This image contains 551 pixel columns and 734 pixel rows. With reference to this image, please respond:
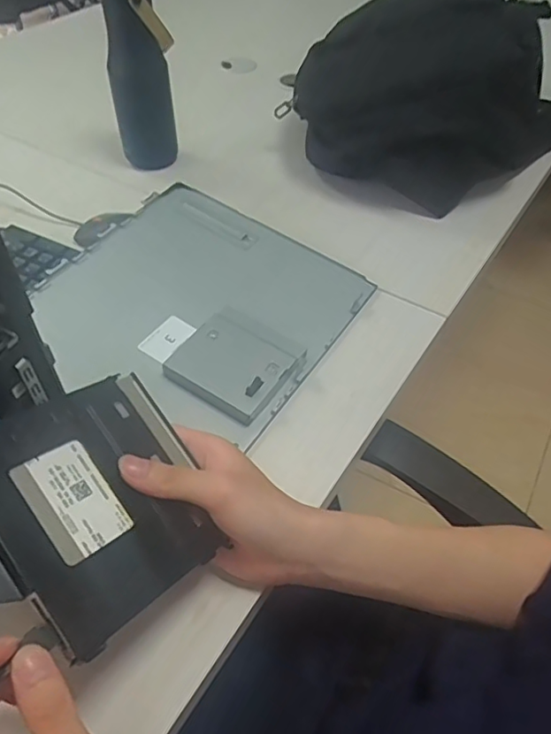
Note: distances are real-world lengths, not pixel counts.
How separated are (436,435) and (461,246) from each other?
846 millimetres

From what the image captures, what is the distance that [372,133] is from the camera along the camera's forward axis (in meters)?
0.66

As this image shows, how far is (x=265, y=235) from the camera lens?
0.62 m

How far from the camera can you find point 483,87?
636mm

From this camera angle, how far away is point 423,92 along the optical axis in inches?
24.86

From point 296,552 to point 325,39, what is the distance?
28.75 inches

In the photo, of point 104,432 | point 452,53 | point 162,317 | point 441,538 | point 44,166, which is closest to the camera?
point 104,432

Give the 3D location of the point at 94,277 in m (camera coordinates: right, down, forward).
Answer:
(-0.181, -0.090, 0.567)

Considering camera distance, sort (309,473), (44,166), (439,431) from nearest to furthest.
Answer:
(309,473), (44,166), (439,431)

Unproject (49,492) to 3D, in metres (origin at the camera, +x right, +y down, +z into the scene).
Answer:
(-0.127, 0.070, 0.319)

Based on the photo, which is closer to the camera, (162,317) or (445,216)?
(162,317)

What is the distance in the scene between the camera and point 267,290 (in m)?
0.56

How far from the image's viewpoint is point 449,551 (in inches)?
15.57

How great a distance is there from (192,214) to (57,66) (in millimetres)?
856

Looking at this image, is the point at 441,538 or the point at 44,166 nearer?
the point at 441,538

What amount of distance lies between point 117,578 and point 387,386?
11.54 inches

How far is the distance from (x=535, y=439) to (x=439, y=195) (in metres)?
0.91

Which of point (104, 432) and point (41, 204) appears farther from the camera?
point (41, 204)

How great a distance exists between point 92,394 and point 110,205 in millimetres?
392

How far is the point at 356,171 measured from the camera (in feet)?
2.33

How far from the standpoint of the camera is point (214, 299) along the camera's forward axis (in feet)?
1.80

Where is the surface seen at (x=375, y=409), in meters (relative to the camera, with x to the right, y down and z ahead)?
(0.088, 0.037, 0.494)

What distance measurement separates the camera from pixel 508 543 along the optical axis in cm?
42.0
